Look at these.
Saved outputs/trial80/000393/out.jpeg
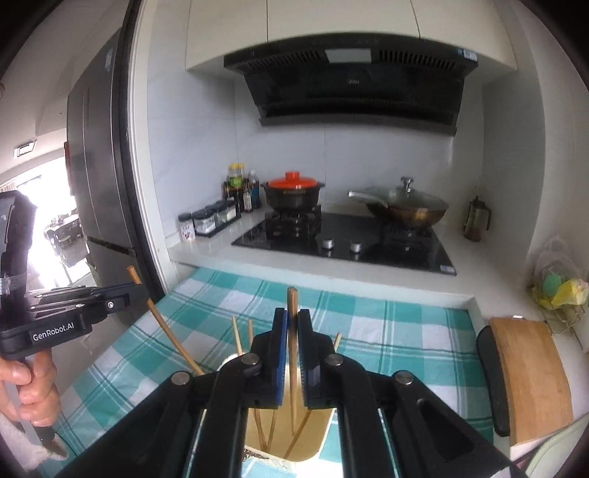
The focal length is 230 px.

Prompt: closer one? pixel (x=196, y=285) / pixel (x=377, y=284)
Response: Pixel (x=377, y=284)

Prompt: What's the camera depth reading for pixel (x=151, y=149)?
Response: 0.62 m

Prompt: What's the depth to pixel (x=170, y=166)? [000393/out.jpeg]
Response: 0.73 m

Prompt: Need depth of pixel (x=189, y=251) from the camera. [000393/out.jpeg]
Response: 0.77 m

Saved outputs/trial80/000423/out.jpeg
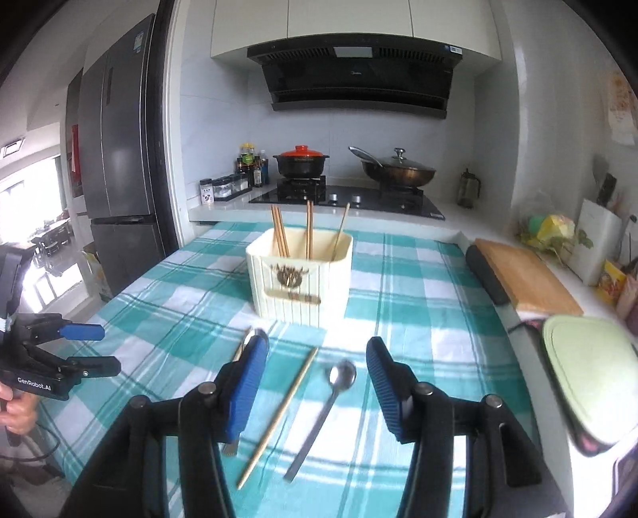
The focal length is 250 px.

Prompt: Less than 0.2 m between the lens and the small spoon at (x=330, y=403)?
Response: No

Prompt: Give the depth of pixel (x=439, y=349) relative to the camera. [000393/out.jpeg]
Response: 0.39 m

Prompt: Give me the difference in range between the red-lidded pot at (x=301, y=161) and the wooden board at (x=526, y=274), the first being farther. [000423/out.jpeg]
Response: 0.55 m

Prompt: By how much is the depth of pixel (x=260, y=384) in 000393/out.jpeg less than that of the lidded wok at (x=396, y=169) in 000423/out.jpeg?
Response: 0.74 m

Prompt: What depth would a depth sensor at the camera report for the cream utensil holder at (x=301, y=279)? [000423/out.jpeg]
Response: 0.36 m

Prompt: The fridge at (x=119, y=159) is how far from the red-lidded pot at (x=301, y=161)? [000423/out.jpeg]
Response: 0.91 m

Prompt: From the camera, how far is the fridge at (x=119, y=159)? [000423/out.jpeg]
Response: 0.80 m

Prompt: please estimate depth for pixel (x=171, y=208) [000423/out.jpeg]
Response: 0.84 m

